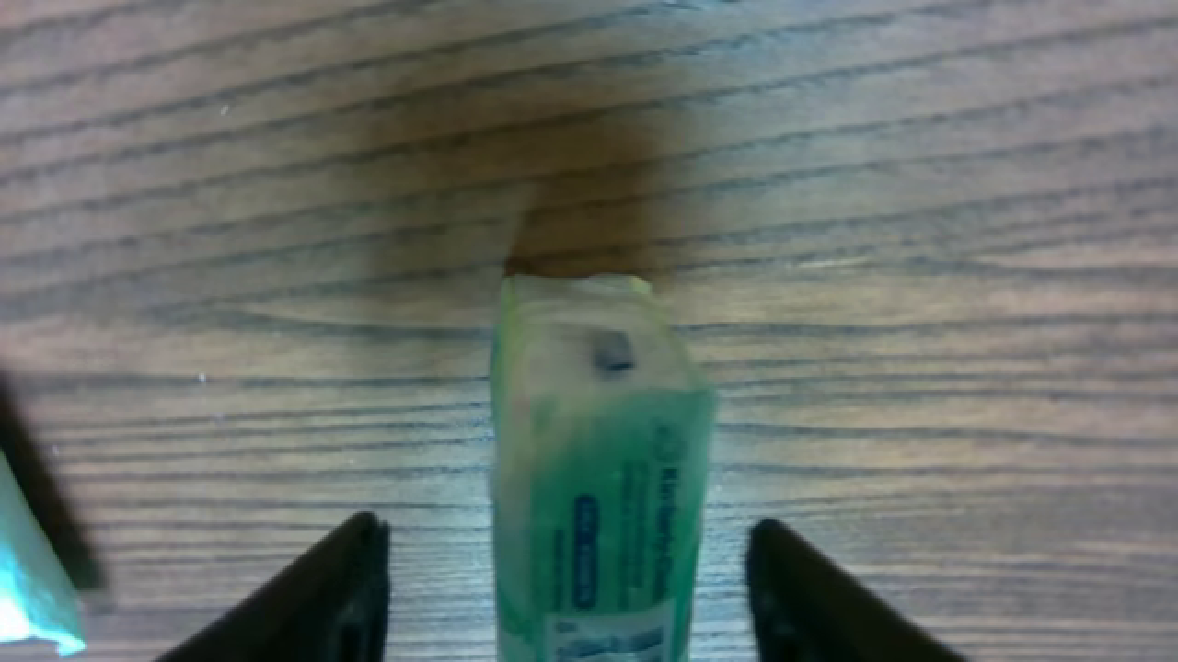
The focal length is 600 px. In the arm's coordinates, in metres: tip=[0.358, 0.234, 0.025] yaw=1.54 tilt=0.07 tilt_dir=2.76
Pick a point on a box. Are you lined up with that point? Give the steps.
Box: at (599, 458)
Where the gripper would land: (580, 445)
Offset right in the image ≈ 0.001 m
Offset up in the image ≈ 0.032 m (as if seen from straight overhead; perspective puts the point's pixel below the landing spot)
Image right, in the arm's axes = (cos(yaw), sin(yaw)) = (cos(1.54), sin(1.54)) = (0.031, 1.000)
Image up, in the arm's axes = (-sin(yaw), cos(yaw)) = (-1.000, 0.031)
Move = offset right × image right + offset up × image up = 0.001 × (0.031, 1.000) + 0.032 × (-1.000, 0.031) = (-0.032, 0.002) m
Goal = tip + move = (0.358, 0.234) + (-0.032, 0.002) = (0.326, 0.236) m
Distance to move = √((-0.032)² + 0.002²) = 0.032 m
Lined up (within 0.02 m)? 0.032 ≥ 0.02, so no
